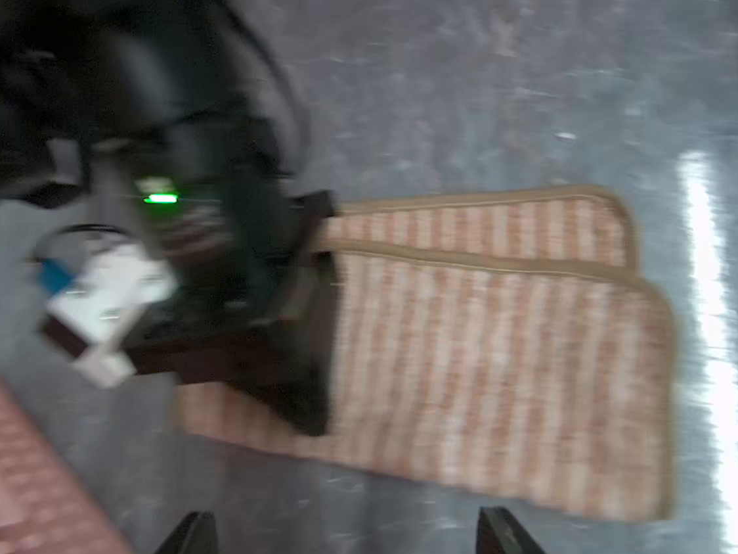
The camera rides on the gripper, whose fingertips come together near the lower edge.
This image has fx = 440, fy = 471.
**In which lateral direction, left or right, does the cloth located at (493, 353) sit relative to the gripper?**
right

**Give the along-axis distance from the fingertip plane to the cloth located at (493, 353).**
0.114 m

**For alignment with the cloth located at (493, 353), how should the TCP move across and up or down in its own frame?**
right 0.071 m, then down 0.039 m

